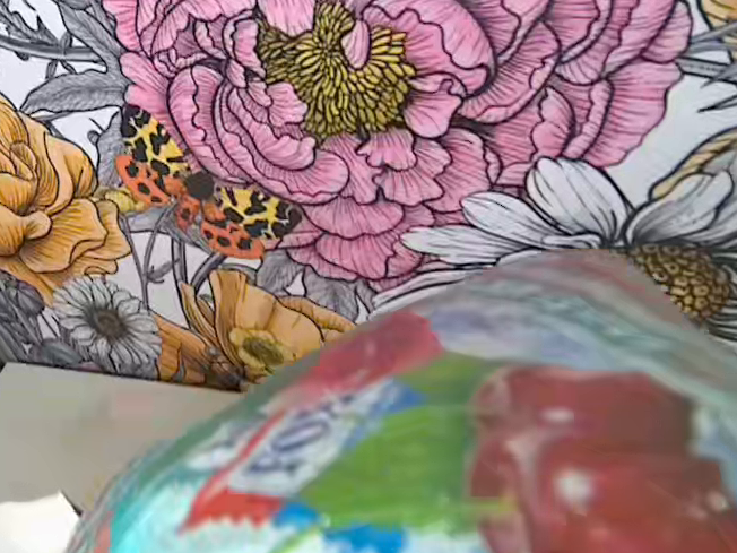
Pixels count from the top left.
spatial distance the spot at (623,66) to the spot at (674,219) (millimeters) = 99
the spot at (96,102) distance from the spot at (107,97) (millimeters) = 13
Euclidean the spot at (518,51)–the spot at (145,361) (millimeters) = 470
